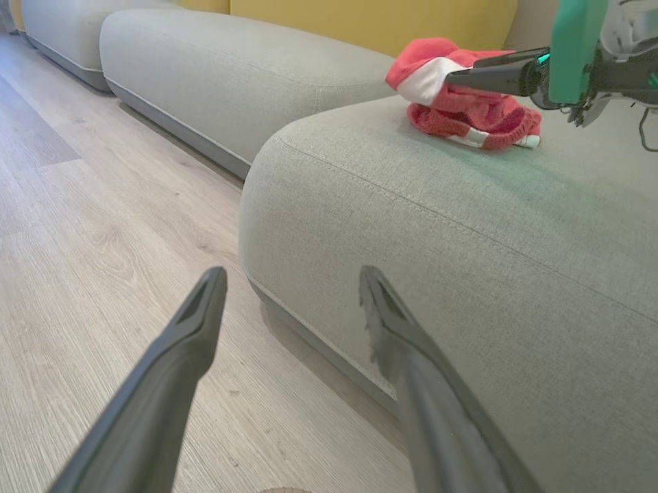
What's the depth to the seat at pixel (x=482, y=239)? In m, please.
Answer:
Roughly 0.312 m
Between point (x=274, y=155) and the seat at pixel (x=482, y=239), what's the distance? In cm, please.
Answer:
Roughly 26.7 cm
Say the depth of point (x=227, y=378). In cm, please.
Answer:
Roughly 51.3 cm
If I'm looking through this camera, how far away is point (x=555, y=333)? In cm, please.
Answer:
Roughly 28.4 cm
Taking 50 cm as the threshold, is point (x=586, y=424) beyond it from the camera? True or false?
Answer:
False
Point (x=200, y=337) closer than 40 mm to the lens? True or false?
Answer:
False
